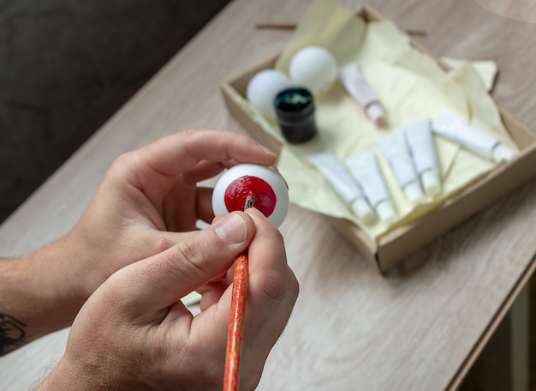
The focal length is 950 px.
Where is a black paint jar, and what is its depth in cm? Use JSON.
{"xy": [295, 114], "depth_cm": 70.2}
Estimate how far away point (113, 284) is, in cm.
47.7
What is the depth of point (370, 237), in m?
0.639
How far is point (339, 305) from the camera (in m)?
0.637
